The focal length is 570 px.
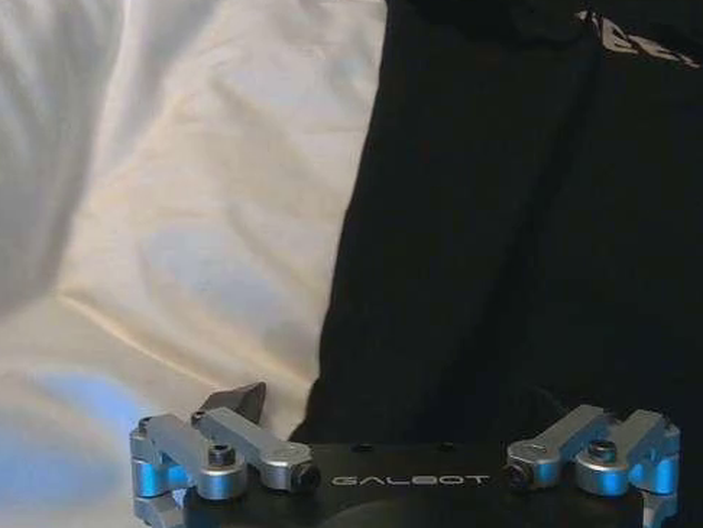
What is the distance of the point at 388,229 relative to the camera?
27.4 centimetres

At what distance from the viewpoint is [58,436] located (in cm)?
18.1

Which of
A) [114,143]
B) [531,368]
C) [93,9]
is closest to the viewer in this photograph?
[531,368]

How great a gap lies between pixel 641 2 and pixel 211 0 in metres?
0.447

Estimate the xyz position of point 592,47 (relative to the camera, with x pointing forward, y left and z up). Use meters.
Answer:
(0.457, -0.195, 0.176)

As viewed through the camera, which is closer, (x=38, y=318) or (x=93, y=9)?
(x=38, y=318)

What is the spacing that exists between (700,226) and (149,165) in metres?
0.303

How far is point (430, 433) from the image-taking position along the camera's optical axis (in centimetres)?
20.9

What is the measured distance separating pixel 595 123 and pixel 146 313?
302 mm

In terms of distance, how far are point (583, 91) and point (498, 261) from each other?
0.196 metres

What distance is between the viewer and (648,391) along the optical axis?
0.796ft

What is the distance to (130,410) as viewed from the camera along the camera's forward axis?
19.4cm

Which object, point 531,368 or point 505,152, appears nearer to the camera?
point 531,368

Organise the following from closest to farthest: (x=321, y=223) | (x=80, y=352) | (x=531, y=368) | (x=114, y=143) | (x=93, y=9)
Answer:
(x=80, y=352), (x=531, y=368), (x=321, y=223), (x=114, y=143), (x=93, y=9)

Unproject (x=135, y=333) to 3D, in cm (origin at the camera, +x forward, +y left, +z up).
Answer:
(22.4, 8.4, -2.7)

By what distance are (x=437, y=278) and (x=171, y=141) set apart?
0.156 metres

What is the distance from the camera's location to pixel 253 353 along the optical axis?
0.750 feet

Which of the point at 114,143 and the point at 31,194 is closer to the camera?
the point at 31,194

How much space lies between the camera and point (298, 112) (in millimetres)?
328

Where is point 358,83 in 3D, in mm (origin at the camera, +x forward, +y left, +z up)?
(355, -4, 112)

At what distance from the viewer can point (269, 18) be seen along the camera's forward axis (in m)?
0.398

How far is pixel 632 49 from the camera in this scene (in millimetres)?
496

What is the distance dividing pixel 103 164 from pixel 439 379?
0.679 ft
